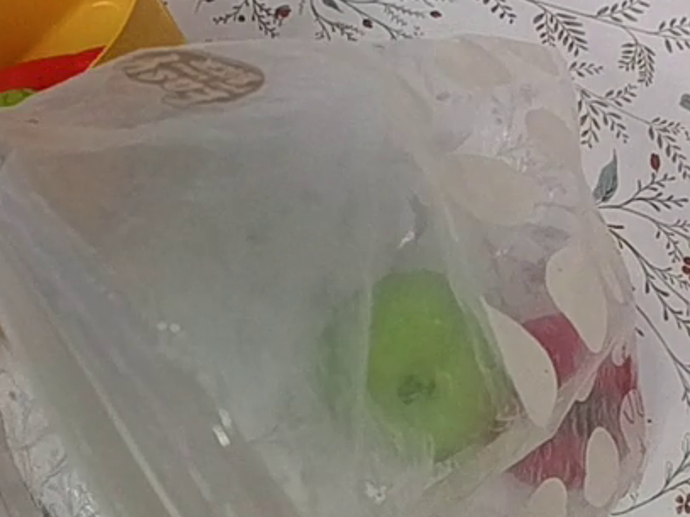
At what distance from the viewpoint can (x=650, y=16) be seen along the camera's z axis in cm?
31.4

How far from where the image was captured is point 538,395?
0.234 meters

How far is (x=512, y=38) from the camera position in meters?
0.331

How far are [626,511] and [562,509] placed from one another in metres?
0.056

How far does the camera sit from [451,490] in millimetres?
227

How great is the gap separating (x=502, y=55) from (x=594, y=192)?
0.321ft

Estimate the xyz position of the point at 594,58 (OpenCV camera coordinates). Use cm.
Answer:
(15.3, -12.2, 31.7)

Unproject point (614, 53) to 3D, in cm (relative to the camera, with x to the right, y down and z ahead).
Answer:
(16.6, -12.6, 31.5)

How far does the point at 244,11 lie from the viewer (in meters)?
0.380

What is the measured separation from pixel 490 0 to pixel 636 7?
0.317ft

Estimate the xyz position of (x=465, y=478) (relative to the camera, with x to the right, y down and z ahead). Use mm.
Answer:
(52, 92, 228)

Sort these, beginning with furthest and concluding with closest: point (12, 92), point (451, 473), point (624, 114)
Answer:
1. point (12, 92)
2. point (624, 114)
3. point (451, 473)

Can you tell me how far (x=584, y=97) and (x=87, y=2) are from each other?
1.234ft

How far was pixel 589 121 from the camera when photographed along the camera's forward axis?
0.310m

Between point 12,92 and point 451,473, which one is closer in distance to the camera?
point 451,473

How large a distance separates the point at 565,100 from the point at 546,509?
222 millimetres

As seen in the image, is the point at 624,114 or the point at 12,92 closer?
the point at 624,114

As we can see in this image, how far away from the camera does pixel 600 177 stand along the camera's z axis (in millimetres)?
302

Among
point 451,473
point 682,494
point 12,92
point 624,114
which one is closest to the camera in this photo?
point 451,473

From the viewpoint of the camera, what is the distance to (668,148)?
0.296 m

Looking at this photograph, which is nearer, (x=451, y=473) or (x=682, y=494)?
(x=451, y=473)

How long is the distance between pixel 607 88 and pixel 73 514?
411 millimetres

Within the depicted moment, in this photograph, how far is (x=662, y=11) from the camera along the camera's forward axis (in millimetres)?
313
